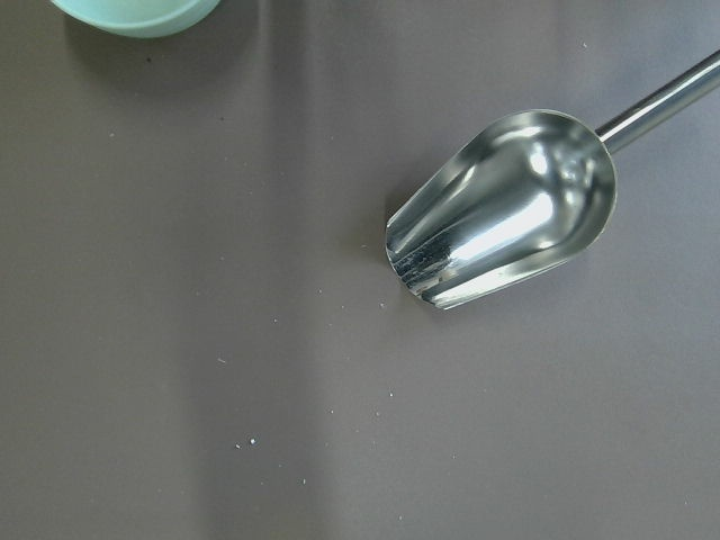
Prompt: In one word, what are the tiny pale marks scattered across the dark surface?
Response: Specks

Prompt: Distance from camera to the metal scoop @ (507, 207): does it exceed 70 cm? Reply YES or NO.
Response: NO

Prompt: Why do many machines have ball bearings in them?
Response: Ball bearings reduce friction so that parts can turn smoothly.

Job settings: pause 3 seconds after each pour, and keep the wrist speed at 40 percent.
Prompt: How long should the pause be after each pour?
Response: The pause should be 3 seconds after each pour.

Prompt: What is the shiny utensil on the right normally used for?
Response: It is normally used for picking up and transferring loose dry material such as grains or powder.

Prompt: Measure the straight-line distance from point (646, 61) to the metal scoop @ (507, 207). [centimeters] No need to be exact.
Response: Measured in 3D, the distance from point (646, 61) to the metal scoop @ (507, 207) is 14 cm.

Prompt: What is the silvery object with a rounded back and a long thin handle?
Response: A metal scoop

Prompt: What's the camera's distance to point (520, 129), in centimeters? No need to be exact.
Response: From the viewpoint of this photo, point (520, 129) is 32 cm away.

